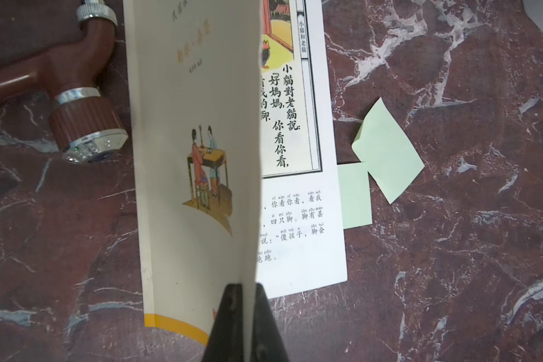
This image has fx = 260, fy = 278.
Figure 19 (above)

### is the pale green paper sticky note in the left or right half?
right

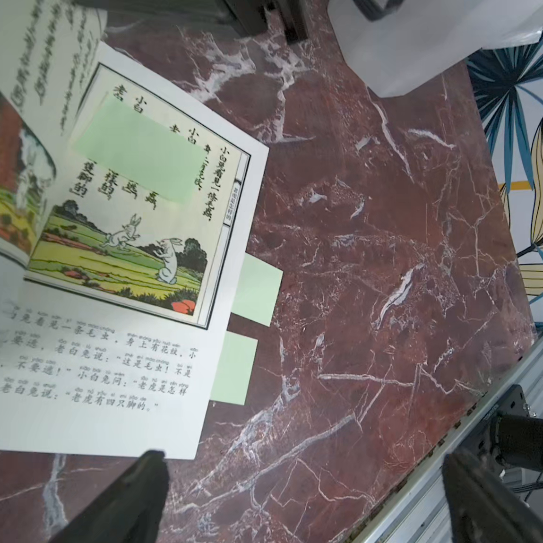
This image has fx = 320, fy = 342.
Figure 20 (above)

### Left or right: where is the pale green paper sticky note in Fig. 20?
left

